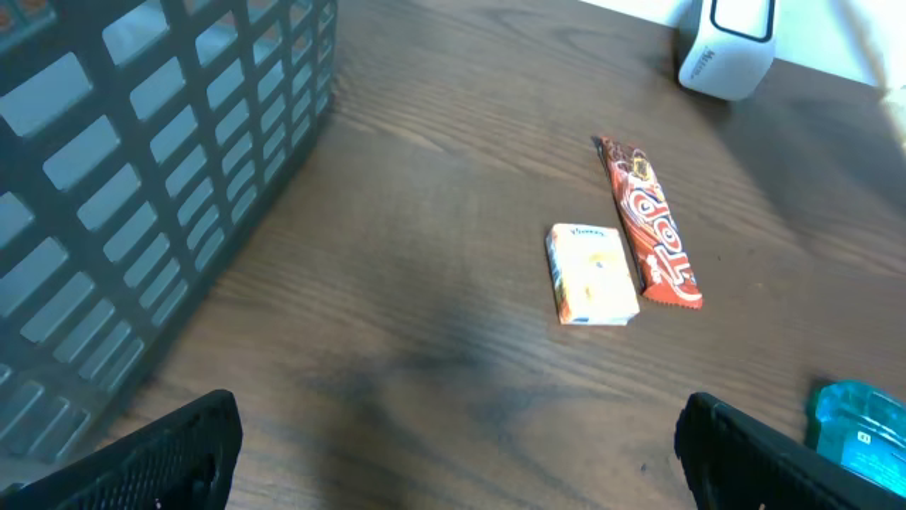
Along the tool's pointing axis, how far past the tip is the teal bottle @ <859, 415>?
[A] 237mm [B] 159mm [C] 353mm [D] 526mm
[B]
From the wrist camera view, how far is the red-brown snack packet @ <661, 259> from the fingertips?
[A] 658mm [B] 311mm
[B]
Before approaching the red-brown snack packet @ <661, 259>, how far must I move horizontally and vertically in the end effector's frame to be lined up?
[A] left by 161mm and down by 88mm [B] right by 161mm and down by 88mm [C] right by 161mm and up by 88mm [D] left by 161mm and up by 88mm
[B]
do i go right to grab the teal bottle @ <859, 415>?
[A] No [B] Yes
[B]
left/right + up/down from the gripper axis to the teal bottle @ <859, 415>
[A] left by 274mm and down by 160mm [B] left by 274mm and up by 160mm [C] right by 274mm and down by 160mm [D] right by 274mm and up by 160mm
[C]
